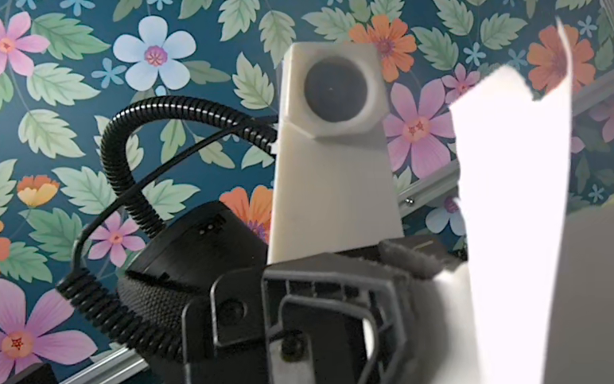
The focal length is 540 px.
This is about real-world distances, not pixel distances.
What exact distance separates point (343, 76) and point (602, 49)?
2.411 feet

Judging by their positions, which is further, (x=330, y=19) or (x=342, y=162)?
(x=330, y=19)

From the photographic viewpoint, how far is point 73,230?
0.770 m

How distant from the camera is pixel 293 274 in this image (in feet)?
0.515

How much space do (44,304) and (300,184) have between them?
0.651 m

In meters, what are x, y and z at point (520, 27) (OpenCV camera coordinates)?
(0.320, -0.236, 0.753)

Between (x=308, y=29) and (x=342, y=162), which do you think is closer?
(x=342, y=162)

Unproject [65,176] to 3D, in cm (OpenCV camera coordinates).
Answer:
(-26.4, -2.5, 76.6)

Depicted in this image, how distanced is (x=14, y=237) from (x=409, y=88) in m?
0.491

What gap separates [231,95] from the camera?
0.762 meters

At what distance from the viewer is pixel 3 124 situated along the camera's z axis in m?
0.760

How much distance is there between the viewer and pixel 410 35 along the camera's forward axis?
754mm

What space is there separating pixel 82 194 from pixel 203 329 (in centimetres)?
62.6

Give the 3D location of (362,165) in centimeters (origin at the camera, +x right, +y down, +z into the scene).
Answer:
(2.1, -0.9, 20.2)

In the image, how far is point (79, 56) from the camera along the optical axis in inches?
29.81

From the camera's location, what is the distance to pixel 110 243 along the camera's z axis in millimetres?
769

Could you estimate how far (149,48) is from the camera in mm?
758

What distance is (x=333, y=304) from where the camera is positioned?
14.9cm

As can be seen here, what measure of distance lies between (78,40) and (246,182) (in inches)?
9.74

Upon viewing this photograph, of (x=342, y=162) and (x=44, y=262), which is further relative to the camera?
(x=44, y=262)

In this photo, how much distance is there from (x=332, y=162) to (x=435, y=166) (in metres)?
0.589
